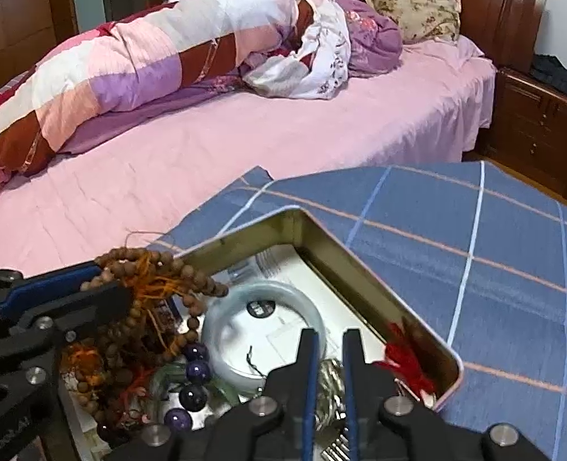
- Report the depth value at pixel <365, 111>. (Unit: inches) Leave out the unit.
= 32
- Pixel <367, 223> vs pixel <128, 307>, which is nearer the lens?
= pixel <128, 307>
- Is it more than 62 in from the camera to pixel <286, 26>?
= No
